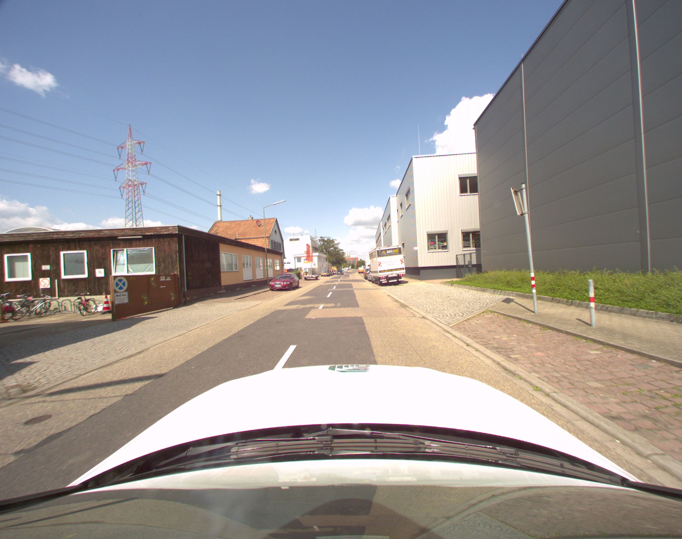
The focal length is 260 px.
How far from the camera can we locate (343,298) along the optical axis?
42.1 ft

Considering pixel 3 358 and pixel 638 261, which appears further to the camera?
pixel 638 261

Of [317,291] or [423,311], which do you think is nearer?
[423,311]

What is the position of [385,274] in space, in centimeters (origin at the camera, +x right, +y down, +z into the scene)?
(333, 52, 2125)

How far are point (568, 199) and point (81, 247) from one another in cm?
2277

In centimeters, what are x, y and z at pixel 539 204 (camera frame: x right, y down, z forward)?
(882, -287, 1160)

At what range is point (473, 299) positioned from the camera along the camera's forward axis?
10.1m

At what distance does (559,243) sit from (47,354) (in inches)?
646

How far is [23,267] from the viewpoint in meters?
13.6

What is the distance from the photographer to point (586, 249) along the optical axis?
930cm

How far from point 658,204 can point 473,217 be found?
1598 cm

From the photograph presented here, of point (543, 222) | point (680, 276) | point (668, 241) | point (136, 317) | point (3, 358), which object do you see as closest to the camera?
point (3, 358)

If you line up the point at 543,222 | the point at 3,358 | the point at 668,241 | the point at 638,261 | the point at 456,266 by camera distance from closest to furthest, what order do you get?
the point at 3,358, the point at 668,241, the point at 638,261, the point at 543,222, the point at 456,266

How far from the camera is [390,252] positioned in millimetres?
21383

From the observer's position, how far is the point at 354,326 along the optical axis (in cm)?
660

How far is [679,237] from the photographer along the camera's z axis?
21.4 ft

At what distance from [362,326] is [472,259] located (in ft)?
51.3

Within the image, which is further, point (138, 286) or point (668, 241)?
point (138, 286)

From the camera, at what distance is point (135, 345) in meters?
6.11

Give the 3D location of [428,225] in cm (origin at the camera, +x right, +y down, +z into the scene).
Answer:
(738, -374, 2275)

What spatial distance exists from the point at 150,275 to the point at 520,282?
17.7 m

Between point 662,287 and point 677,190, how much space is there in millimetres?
2756

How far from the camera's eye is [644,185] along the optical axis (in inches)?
287
